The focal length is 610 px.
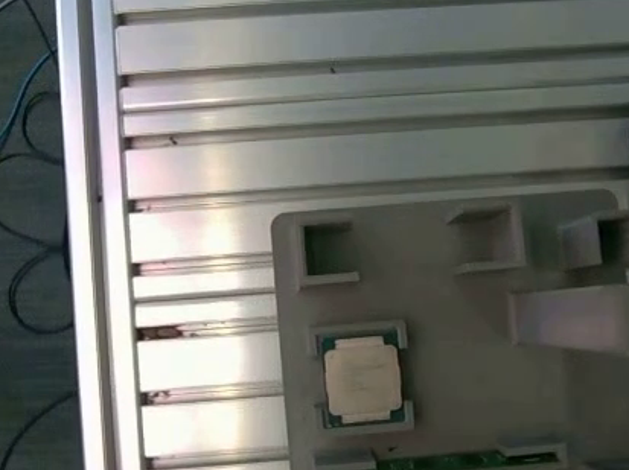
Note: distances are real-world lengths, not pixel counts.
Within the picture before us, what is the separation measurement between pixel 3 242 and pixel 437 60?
1.08 m

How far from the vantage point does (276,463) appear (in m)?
0.36

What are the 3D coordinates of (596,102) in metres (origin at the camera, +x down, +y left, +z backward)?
(-0.085, -0.181, -0.393)

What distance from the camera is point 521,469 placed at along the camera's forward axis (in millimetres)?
333

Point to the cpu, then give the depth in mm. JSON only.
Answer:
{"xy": [366, 377], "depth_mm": 347}

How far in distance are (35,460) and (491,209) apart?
114.3cm

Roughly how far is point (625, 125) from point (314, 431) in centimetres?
27.7

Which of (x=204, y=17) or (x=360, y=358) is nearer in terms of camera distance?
(x=360, y=358)

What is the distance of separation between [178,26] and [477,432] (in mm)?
315

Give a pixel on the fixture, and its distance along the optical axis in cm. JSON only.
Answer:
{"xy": [469, 397], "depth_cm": 36.1}

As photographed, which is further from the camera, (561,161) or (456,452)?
(561,161)

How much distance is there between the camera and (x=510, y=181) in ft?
1.26

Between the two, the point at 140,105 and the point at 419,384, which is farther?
the point at 140,105

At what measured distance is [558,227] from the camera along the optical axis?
0.37 m

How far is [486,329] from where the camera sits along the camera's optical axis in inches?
14.43

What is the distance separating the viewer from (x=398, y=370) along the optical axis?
34.8 cm

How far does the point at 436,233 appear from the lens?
37.2 cm

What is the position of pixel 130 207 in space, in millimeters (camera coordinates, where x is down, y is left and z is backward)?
(-17, 116, -383)

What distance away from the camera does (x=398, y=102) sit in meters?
0.39
